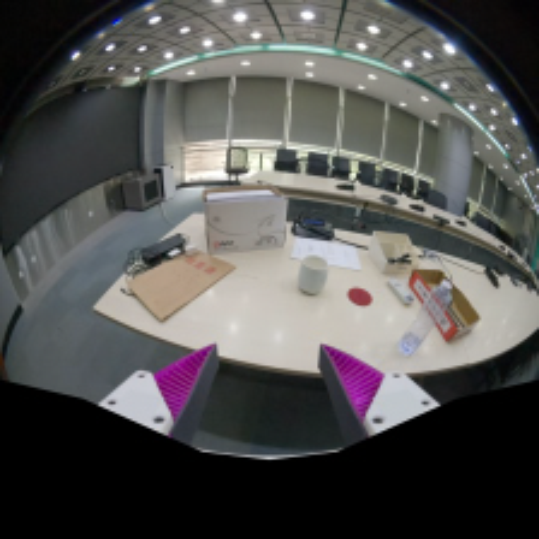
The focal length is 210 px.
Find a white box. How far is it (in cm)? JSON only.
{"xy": [244, 222], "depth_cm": 78.1}
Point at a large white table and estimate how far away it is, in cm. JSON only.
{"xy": [253, 318], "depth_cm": 57.0}
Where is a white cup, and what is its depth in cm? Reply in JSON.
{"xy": [311, 275], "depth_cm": 61.9}
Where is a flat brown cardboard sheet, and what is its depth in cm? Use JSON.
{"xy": [176, 282], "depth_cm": 65.9}
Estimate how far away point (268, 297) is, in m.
0.645
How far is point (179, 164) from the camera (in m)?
4.412
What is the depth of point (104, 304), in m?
0.537
